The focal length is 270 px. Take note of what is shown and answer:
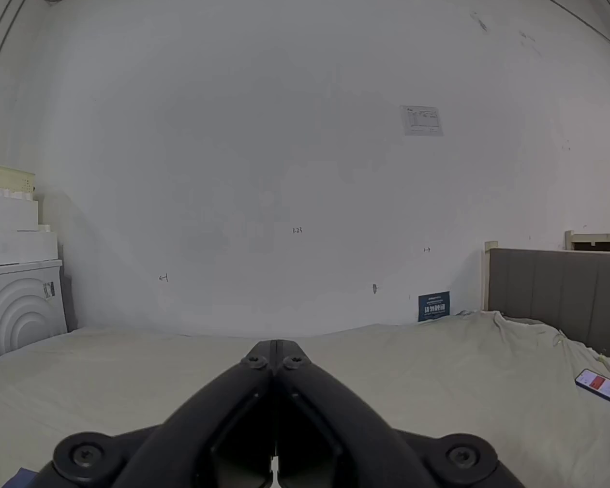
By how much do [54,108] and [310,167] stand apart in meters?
1.709

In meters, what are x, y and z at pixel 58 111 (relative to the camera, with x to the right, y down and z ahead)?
(-1.550, -0.820, 1.107)

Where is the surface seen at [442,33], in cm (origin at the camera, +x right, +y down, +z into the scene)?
(89.7, -125.9, 121.9)

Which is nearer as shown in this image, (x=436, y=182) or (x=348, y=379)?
(x=348, y=379)

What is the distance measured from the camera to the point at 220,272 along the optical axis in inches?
47.04

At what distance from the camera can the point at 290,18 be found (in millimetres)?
1169

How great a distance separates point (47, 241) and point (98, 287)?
1.243 ft

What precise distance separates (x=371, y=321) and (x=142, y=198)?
1245 mm

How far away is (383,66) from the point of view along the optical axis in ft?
3.958

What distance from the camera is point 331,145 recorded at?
1.206 m

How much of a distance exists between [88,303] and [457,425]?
1.662 m

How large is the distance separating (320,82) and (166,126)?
80.6 centimetres

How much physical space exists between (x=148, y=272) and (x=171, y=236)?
217mm

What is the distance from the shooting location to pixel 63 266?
1148mm

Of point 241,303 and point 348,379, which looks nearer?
point 348,379

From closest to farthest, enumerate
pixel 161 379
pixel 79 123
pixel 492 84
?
pixel 161 379 < pixel 79 123 < pixel 492 84

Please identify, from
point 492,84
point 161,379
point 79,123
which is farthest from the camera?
point 492,84

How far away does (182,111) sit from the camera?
1.161 meters

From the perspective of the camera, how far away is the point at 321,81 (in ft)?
3.912

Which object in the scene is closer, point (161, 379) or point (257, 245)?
point (161, 379)

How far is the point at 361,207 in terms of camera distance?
1.221 metres

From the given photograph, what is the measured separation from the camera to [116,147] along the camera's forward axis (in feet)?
3.763

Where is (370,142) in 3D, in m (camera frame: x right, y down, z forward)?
(0.318, -0.470, 1.215)
